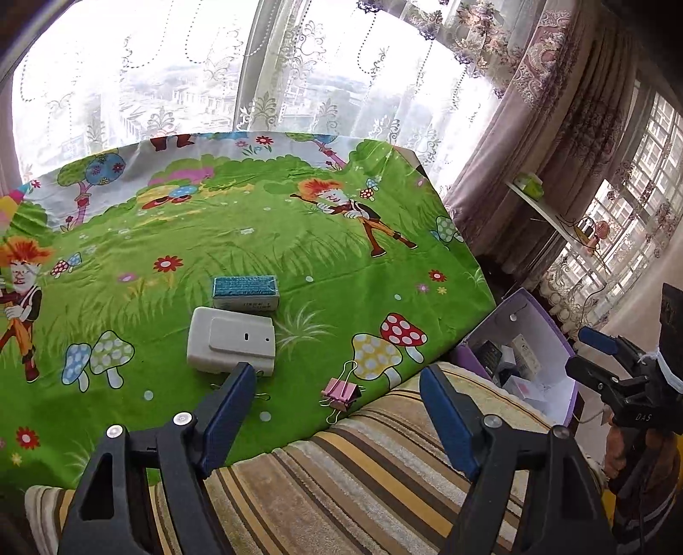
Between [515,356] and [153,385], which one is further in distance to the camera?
[515,356]

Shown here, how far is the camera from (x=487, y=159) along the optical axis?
0.855 metres

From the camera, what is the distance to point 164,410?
0.586 ft

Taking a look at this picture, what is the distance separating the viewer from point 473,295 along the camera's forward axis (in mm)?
400

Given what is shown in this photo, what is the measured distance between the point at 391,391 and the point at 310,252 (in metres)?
0.214

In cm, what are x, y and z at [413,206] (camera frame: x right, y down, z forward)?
(15.6, -18.0, 49.8)

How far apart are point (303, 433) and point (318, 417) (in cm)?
2.0

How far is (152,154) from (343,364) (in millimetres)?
571

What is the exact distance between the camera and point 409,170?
48.8 cm

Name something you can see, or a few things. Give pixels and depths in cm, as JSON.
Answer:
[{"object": "purple box", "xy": [550, 341], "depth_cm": 43.3}, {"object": "striped blanket", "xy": [363, 477], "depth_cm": 14.2}, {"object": "green cartoon cloth", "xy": [255, 238], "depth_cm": 35.6}, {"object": "teal box", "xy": [246, 291], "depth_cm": 25.6}, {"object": "pink binder clip", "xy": [340, 393], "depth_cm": 21.7}]

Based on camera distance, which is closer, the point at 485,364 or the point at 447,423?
the point at 447,423

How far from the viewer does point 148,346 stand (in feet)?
0.693

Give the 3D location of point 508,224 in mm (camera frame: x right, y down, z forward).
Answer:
(1182, -487, 1488)

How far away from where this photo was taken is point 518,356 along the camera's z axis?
0.431 m

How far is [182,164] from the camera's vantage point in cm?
44.0

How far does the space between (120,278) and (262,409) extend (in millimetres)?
241

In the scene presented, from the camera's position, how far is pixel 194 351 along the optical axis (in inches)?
7.90

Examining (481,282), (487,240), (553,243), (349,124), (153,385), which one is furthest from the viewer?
(487,240)
